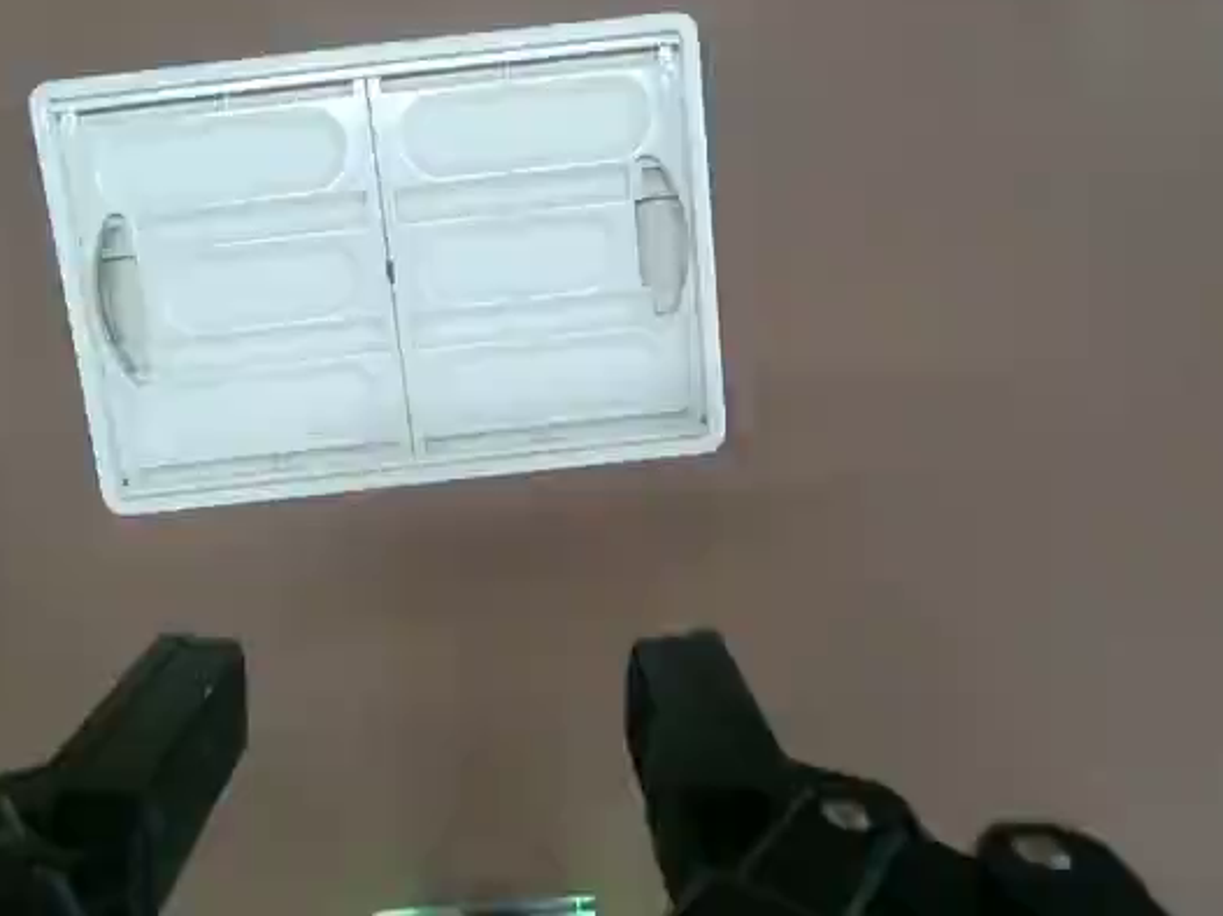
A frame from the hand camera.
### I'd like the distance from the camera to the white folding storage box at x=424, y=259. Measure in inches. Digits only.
23.4

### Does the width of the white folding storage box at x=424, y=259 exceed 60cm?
no

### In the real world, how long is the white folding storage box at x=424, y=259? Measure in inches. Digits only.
16.5

